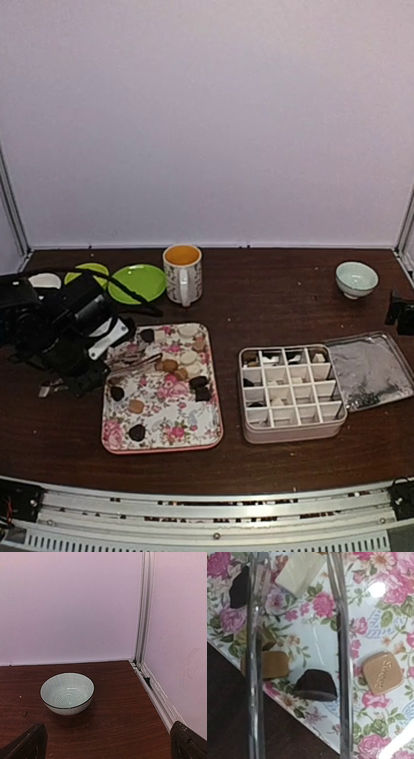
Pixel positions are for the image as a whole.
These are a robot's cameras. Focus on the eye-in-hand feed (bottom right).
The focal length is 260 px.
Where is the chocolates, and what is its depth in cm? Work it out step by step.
Position in the image: (382, 673)
Edge pixels: (372, 655), (391, 689)
Span in pixels = sqrt((391 - 372)**2 + (689 - 655)**2) = 39 px
Physical span ~ 2.7 cm
Depth = focal length * physical span / span in pixels = 260 * 2.7 / 39 = 18.0 cm
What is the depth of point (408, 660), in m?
0.172
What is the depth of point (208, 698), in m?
0.218
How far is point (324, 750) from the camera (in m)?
0.202
